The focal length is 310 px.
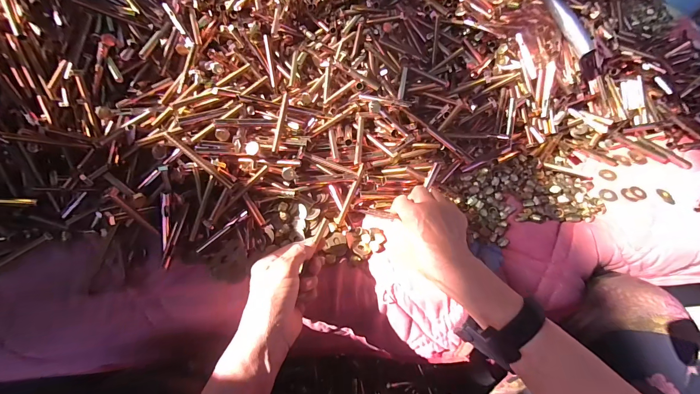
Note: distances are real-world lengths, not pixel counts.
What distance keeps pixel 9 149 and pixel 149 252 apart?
0.225 meters

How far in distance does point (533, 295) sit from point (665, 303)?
4.90 inches

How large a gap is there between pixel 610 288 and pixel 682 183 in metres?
0.270

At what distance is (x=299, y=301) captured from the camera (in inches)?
13.32

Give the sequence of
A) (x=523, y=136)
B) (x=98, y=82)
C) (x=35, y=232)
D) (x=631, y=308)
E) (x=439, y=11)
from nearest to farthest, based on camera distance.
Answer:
(x=631, y=308)
(x=35, y=232)
(x=98, y=82)
(x=523, y=136)
(x=439, y=11)

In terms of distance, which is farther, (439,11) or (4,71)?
(439,11)

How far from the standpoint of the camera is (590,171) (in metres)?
0.506

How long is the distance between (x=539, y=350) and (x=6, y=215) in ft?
1.997

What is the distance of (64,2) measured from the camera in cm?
41.9

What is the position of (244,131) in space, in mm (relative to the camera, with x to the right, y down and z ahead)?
(-146, -90, 422)

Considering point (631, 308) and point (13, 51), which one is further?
point (13, 51)

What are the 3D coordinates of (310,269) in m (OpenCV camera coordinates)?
(-0.045, 0.082, 0.348)

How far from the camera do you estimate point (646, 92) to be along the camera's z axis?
55.4 centimetres

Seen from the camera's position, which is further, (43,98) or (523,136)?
(523,136)

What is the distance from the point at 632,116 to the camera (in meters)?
0.555

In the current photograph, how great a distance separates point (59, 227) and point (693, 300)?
1.499 meters

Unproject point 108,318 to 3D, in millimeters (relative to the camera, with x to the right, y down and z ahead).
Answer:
(-269, 136, 342)

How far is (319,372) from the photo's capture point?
0.642 meters

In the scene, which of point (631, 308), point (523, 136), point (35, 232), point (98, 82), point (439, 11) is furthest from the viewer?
point (439, 11)

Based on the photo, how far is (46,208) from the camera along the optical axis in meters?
0.386

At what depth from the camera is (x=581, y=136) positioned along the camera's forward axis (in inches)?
21.12

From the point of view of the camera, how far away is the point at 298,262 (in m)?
0.318

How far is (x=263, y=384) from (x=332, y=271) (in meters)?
0.153
